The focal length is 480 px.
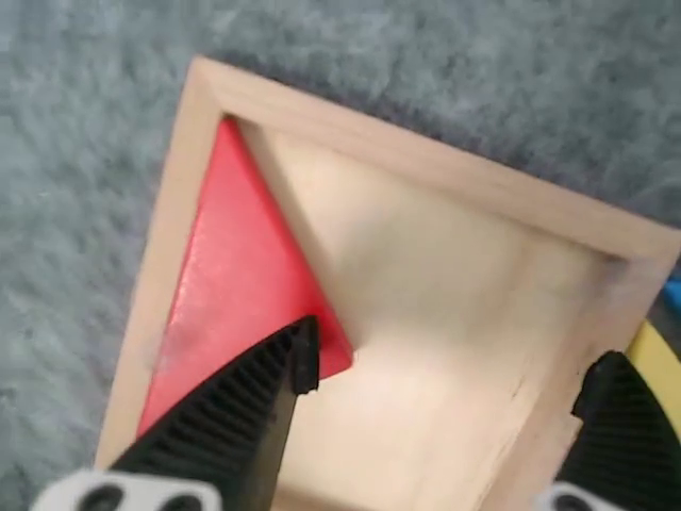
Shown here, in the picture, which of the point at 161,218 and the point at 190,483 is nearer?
the point at 190,483

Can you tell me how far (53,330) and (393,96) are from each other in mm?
113

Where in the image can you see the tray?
[426,161]

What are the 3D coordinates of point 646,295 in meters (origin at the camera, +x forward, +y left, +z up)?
(0.117, -0.072, -0.010)

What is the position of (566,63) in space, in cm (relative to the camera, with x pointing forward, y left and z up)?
(11.3, -5.1, 4.5)

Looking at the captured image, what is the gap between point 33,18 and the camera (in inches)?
4.47

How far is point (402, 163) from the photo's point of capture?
11.2 cm

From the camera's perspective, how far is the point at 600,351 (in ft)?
0.40

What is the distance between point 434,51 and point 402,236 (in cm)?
4.5

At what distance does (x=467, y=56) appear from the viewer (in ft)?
0.37

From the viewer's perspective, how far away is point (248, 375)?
0.10 meters

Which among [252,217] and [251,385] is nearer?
[251,385]

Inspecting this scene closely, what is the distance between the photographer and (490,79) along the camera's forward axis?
0.11 meters

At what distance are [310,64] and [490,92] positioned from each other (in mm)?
43

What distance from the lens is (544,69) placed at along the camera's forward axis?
0.373 ft

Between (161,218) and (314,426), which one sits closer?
(161,218)

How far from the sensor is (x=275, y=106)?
110 mm

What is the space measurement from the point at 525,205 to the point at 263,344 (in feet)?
0.23
